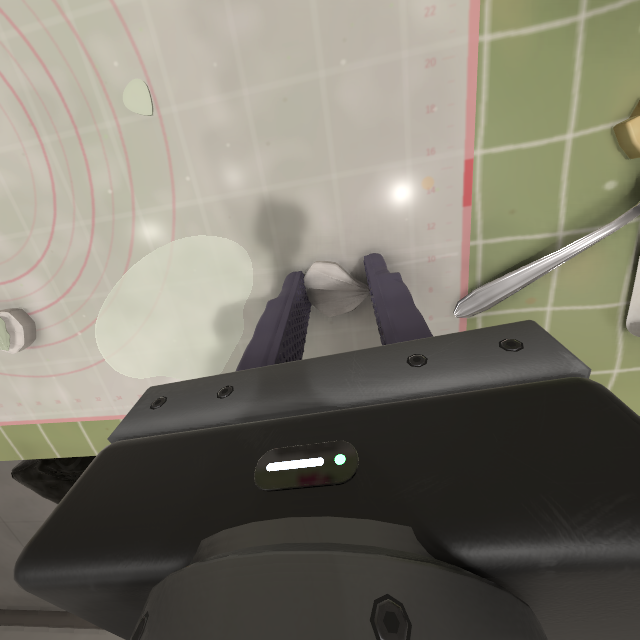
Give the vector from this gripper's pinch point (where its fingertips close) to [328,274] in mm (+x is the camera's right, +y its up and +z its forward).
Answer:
(-5, 2, -11)

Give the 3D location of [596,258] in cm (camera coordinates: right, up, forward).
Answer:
(16.6, 3.7, 16.9)

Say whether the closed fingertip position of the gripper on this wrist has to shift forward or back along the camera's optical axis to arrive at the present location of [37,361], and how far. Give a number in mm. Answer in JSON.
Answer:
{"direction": "forward", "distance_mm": 50}

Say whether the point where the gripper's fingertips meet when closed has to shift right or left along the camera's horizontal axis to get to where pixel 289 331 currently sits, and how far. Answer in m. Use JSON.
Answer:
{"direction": "left", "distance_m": 0.024}

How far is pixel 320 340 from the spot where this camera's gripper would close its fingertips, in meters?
0.047

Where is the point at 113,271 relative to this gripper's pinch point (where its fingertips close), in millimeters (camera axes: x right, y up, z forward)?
(-156, 8, 15)

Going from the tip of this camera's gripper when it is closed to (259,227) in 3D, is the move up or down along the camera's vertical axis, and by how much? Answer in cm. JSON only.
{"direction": "up", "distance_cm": 3.3}

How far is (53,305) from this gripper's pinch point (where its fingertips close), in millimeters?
215

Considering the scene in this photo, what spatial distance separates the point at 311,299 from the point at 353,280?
29 mm

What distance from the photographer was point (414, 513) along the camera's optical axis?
0.040 m

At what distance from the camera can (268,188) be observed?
0.170 metres

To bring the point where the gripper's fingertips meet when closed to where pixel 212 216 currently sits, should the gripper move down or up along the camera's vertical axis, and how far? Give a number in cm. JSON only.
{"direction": "up", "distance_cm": 4.0}

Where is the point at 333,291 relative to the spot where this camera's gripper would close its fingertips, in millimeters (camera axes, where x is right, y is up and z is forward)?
(-2, -8, -7)

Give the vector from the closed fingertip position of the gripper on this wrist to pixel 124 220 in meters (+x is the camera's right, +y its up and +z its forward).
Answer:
(-0.139, 0.039, 0.001)

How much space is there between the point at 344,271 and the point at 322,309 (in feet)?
0.093

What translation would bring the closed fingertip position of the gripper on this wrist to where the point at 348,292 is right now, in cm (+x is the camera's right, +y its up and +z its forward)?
(0.7, -0.9, -0.8)

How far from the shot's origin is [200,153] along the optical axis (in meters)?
0.167

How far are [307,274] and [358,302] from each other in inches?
1.45

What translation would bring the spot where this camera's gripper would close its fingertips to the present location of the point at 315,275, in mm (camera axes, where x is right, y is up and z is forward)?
(-13, 2, -9)

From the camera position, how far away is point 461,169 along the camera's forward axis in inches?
6.22
